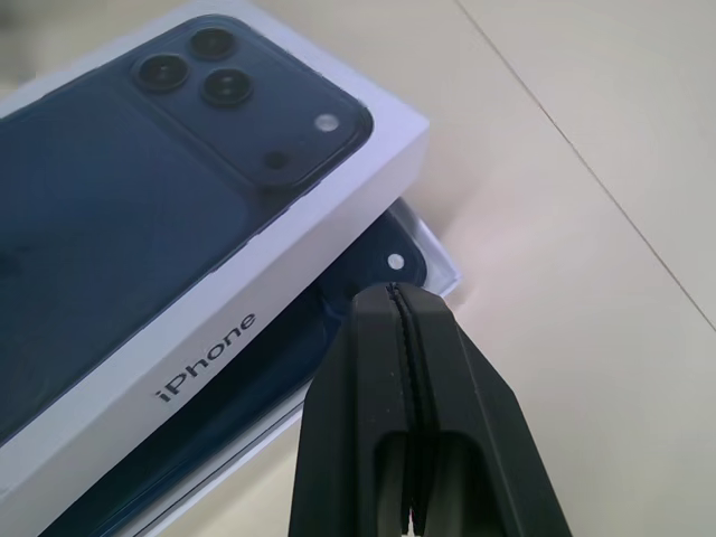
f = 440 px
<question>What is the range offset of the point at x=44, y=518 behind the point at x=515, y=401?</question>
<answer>Compared with the point at x=515, y=401, the point at x=44, y=518 is farther from the lens by 0.034 m.</answer>
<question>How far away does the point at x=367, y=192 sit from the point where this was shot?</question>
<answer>The range from the camera to the point at x=367, y=192 is 0.124 m.</answer>
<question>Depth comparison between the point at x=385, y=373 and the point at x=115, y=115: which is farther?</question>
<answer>Ranking the point at x=385, y=373 and the point at x=115, y=115 by depth, the farther comes out as the point at x=115, y=115.</answer>
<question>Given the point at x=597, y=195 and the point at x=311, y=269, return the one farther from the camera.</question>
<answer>Of the point at x=597, y=195 and the point at x=311, y=269, the one farther from the camera is the point at x=597, y=195.</answer>
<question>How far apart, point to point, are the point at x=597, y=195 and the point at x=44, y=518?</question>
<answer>The vector from the point at x=597, y=195 to the point at x=44, y=518 has a length of 0.236 m.</answer>
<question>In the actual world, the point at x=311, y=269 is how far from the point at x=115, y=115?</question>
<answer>A straight line from the point at x=311, y=269 to the point at x=115, y=115 would be 0.071 m long.</answer>
